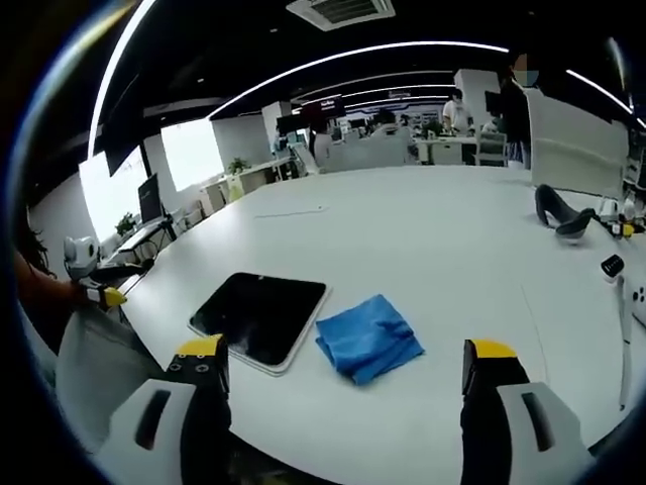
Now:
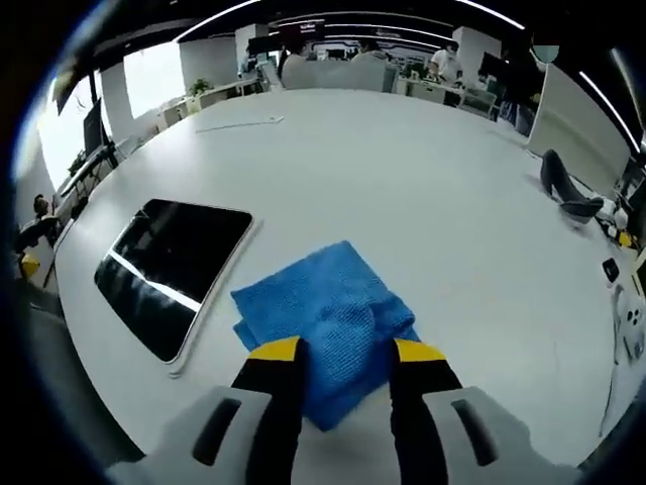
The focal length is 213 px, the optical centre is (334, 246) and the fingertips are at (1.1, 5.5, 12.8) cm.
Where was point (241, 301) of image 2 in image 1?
[320, 327]
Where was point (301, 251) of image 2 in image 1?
[357, 301]
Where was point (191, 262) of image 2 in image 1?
[285, 312]
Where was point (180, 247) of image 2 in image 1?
[273, 304]
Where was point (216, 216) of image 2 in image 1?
[299, 285]
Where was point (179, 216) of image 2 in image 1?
[266, 285]
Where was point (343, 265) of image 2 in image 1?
[378, 306]
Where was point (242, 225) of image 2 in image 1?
[319, 290]
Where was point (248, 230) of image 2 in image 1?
[325, 293]
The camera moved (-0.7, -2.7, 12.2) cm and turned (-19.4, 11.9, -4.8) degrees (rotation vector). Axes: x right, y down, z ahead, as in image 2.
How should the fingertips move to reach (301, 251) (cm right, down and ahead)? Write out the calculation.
In image 1: (357, 301)
Lens distortion: too large to triangulate
Depth by eye ≈ 17.7 cm
Right of the camera = (x − centre x) × depth / focal length = (301 − 334) × 17.7 / 213 = -2.7 cm
Down from the camera = (y − centre y) × depth / focal length = (251 − 246) × 17.7 / 213 = 0.4 cm
From the fingertips = (right, down, depth) − fingertips = (-2.7, 0.4, 17.7) − (1.1, 5.5, 12.8) = (-3.8, -5.1, 4.9) cm
Between the fingers? no
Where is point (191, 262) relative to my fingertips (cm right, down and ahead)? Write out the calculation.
In image 1: (285, 312)
Lens distortion: too large to triangulate
Depth by eye ≈ 16.0 cm
Right of the camera ≈ -12.9 cm
Down from the camera ≈ 1.5 cm
From the fingertips = (right, down, depth) − fingertips = (-12.9, 1.5, 16.0) − (1.1, 5.5, 12.8) = (-14.0, -4.0, 3.2) cm
Between the fingers? no
